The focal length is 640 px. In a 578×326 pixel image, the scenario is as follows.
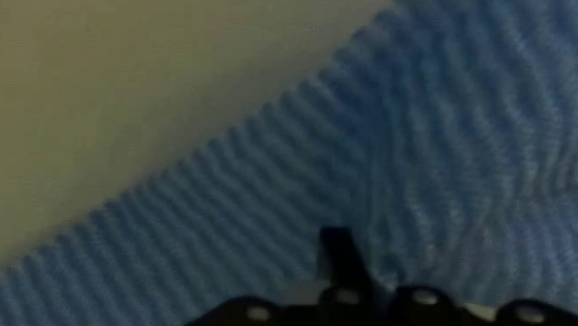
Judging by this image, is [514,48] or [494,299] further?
[494,299]

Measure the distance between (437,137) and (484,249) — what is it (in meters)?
0.038

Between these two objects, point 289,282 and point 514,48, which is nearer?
point 514,48

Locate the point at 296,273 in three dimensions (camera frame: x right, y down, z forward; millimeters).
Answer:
(2, 30, 171)

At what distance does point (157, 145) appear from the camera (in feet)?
0.608

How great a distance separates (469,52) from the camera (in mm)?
152

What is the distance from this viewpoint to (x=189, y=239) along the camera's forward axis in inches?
6.93

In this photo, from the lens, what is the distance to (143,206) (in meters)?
0.179

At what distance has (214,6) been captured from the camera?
6.98 inches

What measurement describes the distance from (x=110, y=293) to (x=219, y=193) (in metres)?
0.045

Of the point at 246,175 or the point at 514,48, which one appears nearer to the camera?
the point at 514,48

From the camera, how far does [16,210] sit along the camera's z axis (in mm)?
181

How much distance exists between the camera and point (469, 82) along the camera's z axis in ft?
0.497

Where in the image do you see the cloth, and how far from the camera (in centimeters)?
(503, 113), 15.0 centimeters

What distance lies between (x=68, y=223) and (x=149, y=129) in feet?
0.125

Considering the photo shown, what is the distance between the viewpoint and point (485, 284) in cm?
17.1

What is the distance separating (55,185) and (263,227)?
6.3 centimetres

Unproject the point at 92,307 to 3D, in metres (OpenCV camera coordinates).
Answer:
(-0.058, 0.042, 0.180)
